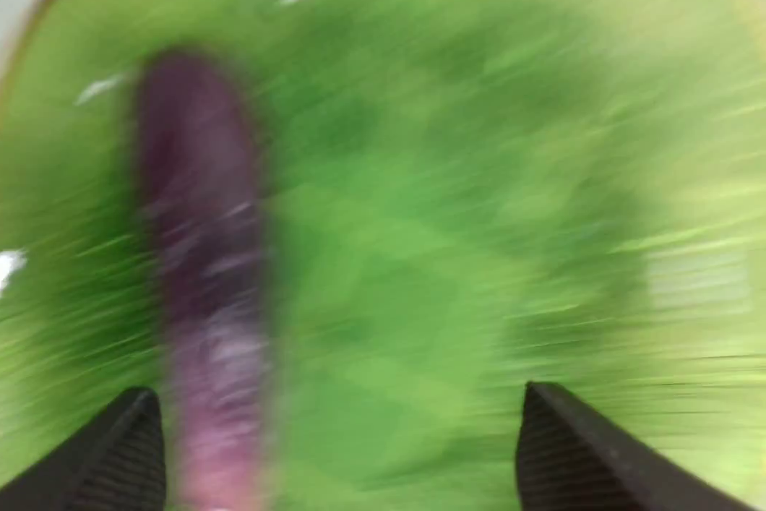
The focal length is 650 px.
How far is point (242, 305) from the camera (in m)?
0.175
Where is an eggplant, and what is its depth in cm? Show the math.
Pixel: (202, 244)
Endpoints: (158, 282), (266, 276)
Size in pixels = √((266 - 158)² + (282 - 276)²) = 108 px
Physical size ≈ 2.8 cm
Depth = focal length × physical size / size in pixels = 650 × 2.8 / 108 = 16.9 cm
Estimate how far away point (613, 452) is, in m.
0.088
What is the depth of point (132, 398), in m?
0.108
